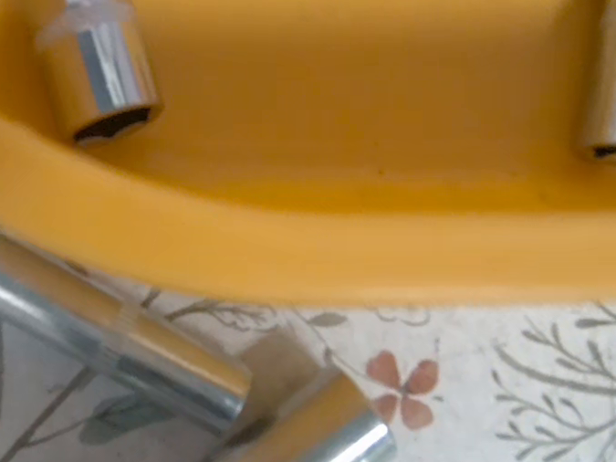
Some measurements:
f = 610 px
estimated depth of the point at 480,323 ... 11 cm
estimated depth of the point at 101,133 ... 10 cm
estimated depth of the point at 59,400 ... 9 cm
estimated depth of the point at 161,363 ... 9 cm
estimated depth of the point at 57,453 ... 9 cm
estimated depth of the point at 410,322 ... 11 cm
